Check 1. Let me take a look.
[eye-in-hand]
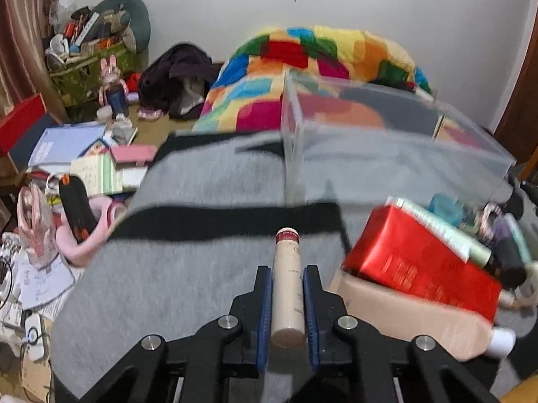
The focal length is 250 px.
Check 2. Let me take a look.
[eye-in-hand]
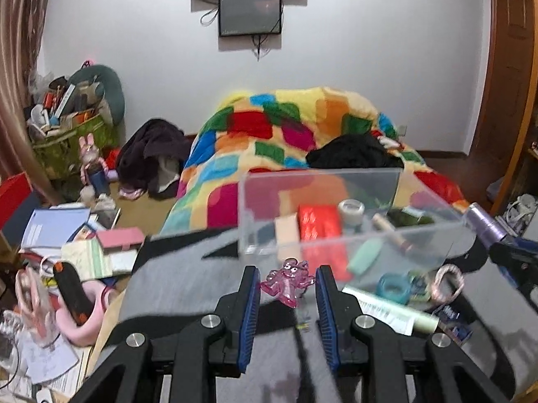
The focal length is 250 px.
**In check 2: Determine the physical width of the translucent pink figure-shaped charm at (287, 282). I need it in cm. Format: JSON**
{"result_cm": 2.0}

